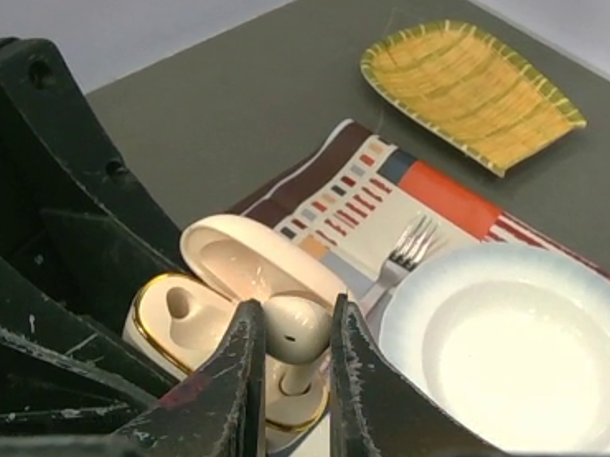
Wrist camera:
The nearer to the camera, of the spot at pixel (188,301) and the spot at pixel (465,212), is the spot at pixel (188,301).
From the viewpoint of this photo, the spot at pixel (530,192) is 60 centimetres away.
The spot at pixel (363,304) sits 51 centimetres from the camera.
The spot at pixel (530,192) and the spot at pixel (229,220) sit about 50 centimetres from each other.
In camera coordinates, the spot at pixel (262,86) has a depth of 69 centimetres.
